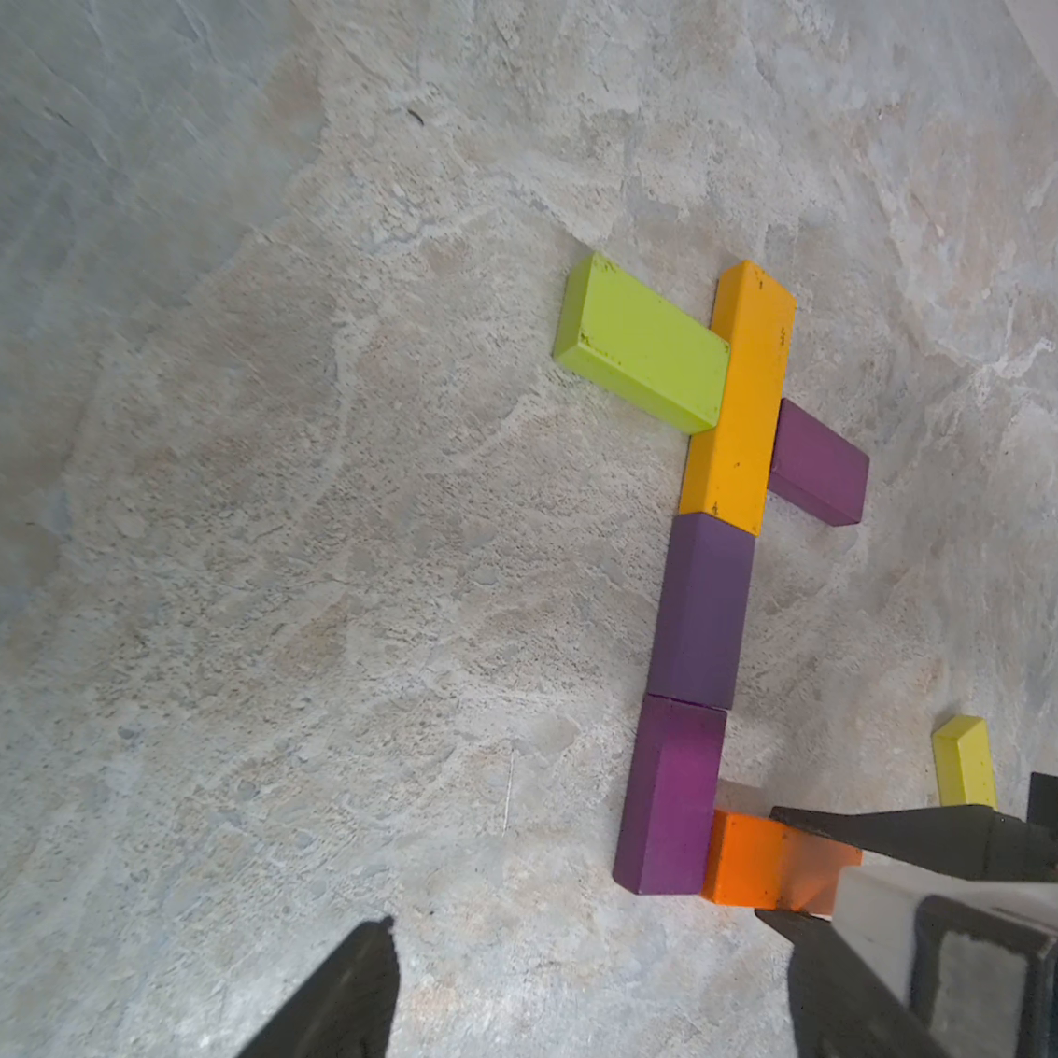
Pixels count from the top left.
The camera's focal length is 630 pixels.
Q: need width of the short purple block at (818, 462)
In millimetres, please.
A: 32 millimetres, roughly.
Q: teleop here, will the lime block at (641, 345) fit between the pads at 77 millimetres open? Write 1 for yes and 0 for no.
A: 1
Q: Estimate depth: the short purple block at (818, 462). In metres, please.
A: Close to 0.247 metres.
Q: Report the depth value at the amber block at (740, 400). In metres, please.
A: Depth: 0.223 metres.
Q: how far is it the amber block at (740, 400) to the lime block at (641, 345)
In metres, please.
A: 0.045 metres
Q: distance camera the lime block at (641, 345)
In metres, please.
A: Close to 0.197 metres.
